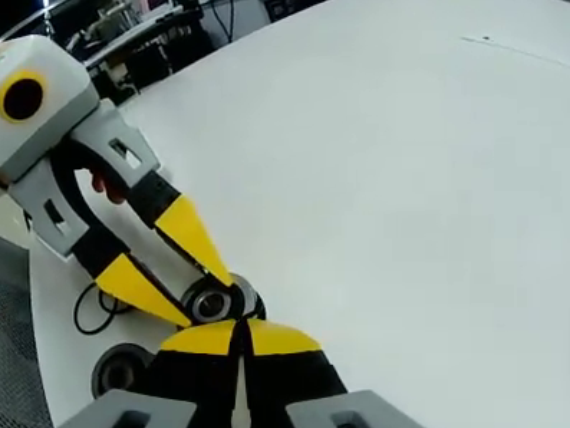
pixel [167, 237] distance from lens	138 millimetres
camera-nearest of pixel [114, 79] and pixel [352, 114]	pixel [352, 114]
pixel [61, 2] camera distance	2925 millimetres
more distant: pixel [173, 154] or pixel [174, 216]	pixel [173, 154]
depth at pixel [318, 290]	152 millimetres
